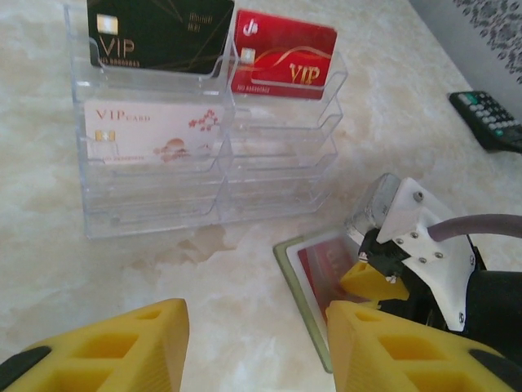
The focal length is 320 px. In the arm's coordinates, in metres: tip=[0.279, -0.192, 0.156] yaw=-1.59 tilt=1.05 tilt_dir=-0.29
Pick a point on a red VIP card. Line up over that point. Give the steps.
Red VIP card: pixel (283, 51)
Where the gripper would land: (164, 354)
Offset right in the picture ≈ 0.038 m
Offset up in the picture ≈ 0.197 m
Picture right, in the arm's axes = (cos(yaw), sin(yaw)) = (cos(-1.59), sin(-1.59)) = (-0.019, -1.000)
Picture up, in the arm's axes = (-sin(yaw), cos(yaw)) = (1.000, -0.019)
Move = offset right × picture right + offset up × picture up = 0.038 × (-0.019, -1.000) + 0.197 × (1.000, -0.019) = (0.196, -0.042) m
Goal = tip + move = (0.279, -0.192) + (0.196, -0.042) = (0.475, -0.234) m
Length of the move = √(0.196² + (-0.042)²) = 0.200 m
Already lined up (within 0.02 m)? 0.200 ≥ 0.02, so no
